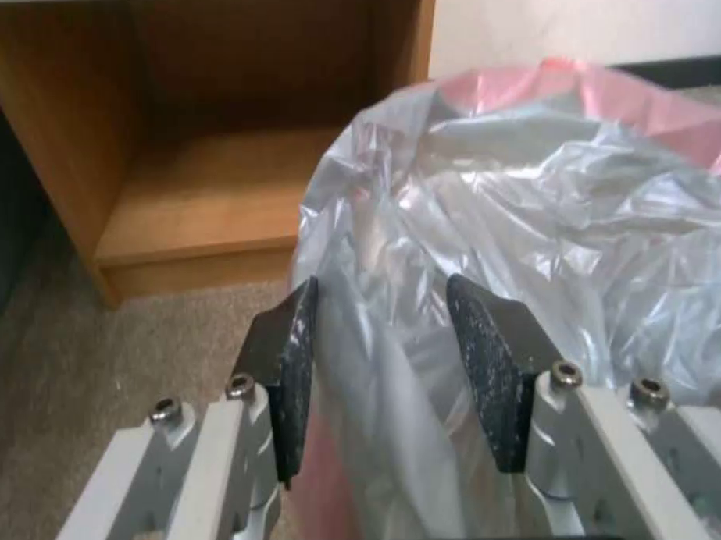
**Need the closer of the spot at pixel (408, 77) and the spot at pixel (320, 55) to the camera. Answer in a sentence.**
Pretty sure it's the spot at pixel (408, 77).

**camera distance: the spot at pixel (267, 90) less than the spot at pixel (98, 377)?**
nope

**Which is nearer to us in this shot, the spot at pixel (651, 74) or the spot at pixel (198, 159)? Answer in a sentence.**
Pretty sure it's the spot at pixel (198, 159).

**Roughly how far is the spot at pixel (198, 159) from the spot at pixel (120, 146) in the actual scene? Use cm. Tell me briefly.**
Close to 10.1 centimetres.

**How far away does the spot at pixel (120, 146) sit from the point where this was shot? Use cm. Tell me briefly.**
About 51.7 centimetres.

